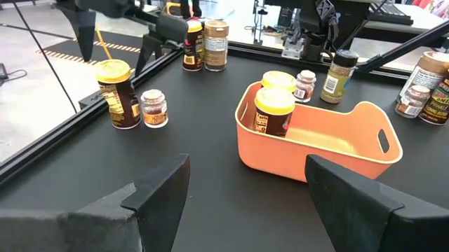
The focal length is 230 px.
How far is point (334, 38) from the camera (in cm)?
61.2
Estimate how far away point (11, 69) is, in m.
2.311
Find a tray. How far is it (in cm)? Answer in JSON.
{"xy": [339, 136], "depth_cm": 38.9}
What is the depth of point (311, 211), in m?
0.286
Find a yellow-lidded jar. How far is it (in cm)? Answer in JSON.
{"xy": [275, 99], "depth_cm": 27.9}
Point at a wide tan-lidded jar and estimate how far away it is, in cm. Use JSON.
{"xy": [215, 27], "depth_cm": 52.2}
